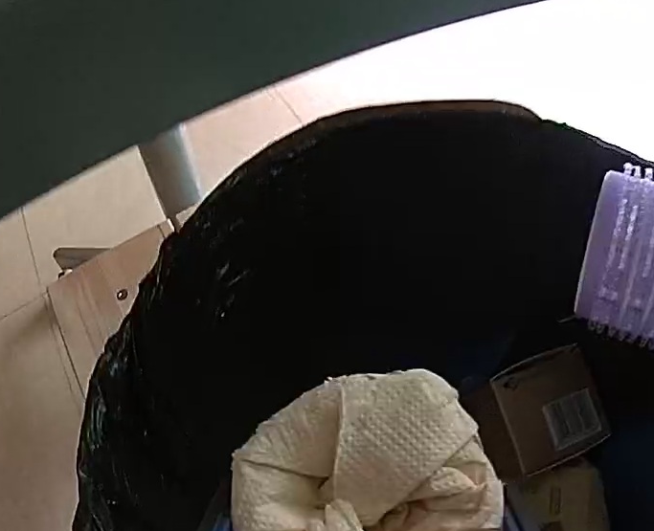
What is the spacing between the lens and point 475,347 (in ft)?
0.828

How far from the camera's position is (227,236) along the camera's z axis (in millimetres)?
183

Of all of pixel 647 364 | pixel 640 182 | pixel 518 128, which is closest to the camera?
pixel 640 182

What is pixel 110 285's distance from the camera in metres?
0.503

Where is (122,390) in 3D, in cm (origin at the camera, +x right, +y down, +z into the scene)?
(-5.7, 3.3, 15.3)

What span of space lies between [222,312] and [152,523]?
70mm

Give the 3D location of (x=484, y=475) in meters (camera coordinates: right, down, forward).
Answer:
(0.029, 0.038, 0.100)

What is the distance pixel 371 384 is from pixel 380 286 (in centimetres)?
11.7

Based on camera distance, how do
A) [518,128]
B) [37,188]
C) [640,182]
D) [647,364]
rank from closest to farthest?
[37,188] → [640,182] → [518,128] → [647,364]

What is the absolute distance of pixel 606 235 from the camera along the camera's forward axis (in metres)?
0.119

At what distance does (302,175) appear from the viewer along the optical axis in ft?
0.637

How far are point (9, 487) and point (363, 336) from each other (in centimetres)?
56.8

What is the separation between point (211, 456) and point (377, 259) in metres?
0.093

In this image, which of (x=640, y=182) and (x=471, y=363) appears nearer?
(x=640, y=182)

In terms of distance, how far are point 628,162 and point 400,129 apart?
0.086 m

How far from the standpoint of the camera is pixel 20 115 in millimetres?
73

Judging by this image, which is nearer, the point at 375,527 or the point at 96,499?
the point at 375,527

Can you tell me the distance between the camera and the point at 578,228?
219 millimetres

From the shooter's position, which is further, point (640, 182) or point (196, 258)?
point (196, 258)

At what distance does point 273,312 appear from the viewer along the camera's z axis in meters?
0.202

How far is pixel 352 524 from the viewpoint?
94 mm

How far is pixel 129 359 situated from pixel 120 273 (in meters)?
0.376

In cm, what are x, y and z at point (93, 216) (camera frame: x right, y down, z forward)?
(-43.2, -10.1, 103.0)
